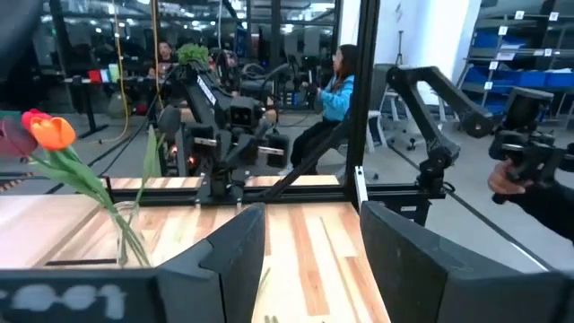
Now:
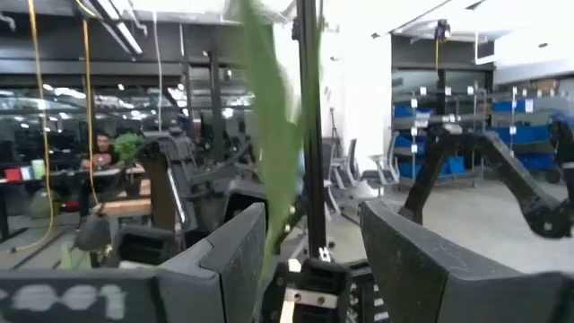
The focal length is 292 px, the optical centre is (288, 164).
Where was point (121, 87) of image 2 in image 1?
out of view
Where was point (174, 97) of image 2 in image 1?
[234, 7]
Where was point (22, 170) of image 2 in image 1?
[102, 72]
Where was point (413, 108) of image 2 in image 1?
[500, 36]
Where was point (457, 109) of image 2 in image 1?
[560, 41]
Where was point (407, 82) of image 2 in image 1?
[503, 2]
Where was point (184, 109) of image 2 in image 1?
[243, 21]
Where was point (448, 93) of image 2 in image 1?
[554, 19]
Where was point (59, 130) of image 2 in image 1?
[127, 36]
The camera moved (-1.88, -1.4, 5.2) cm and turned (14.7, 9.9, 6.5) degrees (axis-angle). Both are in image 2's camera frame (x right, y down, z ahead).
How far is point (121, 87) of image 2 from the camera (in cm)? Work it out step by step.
In image 1: out of view, so can't triangulate
Depth by eye ≈ 406.7 cm
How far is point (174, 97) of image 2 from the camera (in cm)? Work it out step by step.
In image 1: (234, 7)
Lens distortion: small
With the camera's turn undone = (234, 7) rotated by (-14.7, -9.9, -6.5) degrees = (174, 98)
Shift in y = 98 − 97 = 1 px, too small to triangulate
Depth by eye ≈ 425.3 cm
